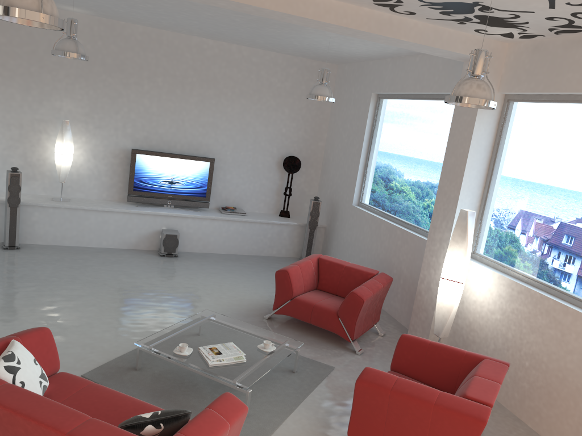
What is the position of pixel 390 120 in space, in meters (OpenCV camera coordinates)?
(1.49, -1.47, 7.54)

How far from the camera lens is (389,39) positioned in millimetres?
4887

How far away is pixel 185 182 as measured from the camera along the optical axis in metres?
8.50

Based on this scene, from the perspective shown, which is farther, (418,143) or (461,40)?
(418,143)

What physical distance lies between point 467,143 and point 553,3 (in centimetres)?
191

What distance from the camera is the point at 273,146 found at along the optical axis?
9.11 metres

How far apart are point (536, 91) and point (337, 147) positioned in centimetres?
436

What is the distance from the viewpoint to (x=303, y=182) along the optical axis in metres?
9.47

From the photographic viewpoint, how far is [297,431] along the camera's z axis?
4.01m

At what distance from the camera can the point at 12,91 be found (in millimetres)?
7594

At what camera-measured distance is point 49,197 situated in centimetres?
792

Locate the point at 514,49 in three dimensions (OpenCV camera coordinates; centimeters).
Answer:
(227, -172, 513)

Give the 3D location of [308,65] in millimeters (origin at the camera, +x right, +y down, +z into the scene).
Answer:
(319, -2720, 8983)

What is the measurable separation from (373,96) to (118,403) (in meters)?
6.05

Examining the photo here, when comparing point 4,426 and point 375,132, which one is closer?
point 4,426

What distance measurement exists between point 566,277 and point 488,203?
124cm

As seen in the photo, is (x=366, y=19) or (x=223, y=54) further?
(x=223, y=54)

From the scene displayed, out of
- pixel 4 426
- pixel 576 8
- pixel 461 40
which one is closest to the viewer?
pixel 4 426

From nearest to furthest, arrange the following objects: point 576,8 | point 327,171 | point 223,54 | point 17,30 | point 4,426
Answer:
point 4,426, point 576,8, point 17,30, point 223,54, point 327,171

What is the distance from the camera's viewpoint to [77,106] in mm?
7930

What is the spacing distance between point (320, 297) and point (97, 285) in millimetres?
2828

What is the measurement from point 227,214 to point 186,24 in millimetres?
3117

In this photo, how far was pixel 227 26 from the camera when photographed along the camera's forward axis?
22.3ft
